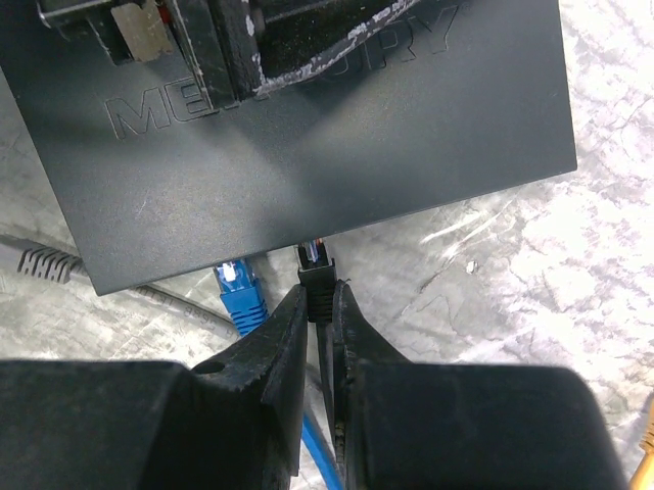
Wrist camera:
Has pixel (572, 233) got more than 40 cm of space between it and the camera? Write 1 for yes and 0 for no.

0

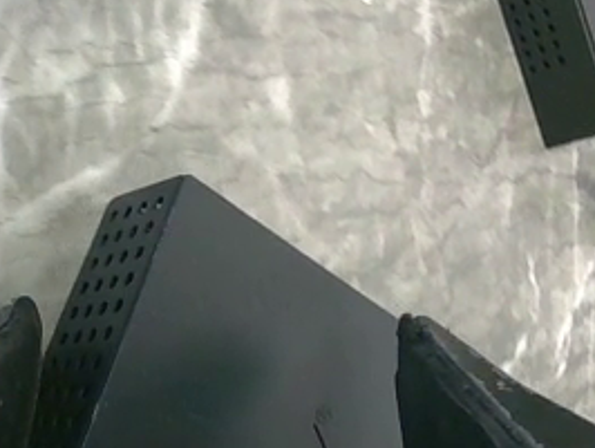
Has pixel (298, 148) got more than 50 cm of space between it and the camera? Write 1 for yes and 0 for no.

0

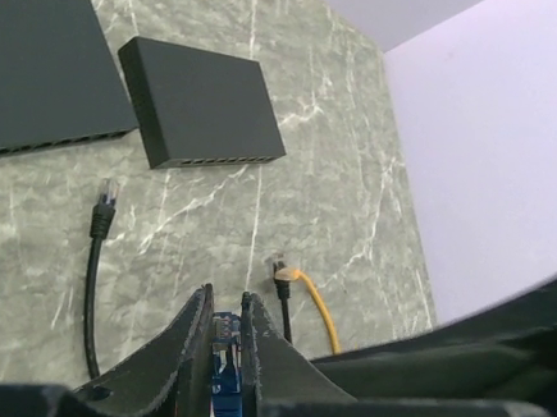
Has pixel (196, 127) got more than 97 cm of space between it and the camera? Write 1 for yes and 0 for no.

0

